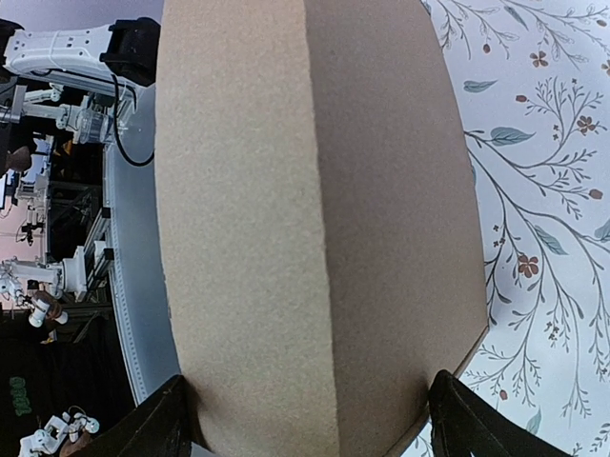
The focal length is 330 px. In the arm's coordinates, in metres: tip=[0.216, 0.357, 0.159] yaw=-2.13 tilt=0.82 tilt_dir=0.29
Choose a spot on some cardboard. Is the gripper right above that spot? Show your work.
Cardboard: at (318, 219)
Spot straight below the gripper: (310, 394)
Error right in the image ≈ 0.024 m
Error up in the image ≈ 0.052 m
Image right, in the arm's axes = (cos(yaw), sin(yaw)) = (cos(-2.13), sin(-2.13)) = (-0.531, -0.848)
Image up, in the arm's axes = (-sin(yaw), cos(yaw)) = (0.848, -0.531)
Move = error right * image right + error up * image up = 0.024 * (-0.531, -0.848) + 0.052 * (0.848, -0.531) = (0.031, -0.048) m
Goal = tip + move = (0.216, 0.357) + (0.031, -0.048) = (0.247, 0.309) m
Length of the move = sqrt(0.031^2 + (-0.048)^2) = 0.057 m
Lined up (within 0.02 m)? 0.057 >= 0.02, so no
